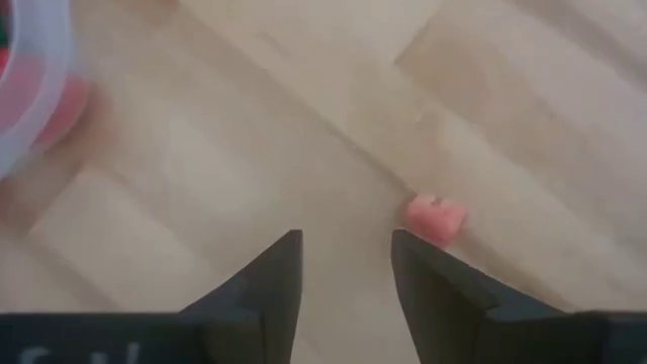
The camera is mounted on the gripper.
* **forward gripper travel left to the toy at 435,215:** 3.9 cm
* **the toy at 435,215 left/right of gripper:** Right
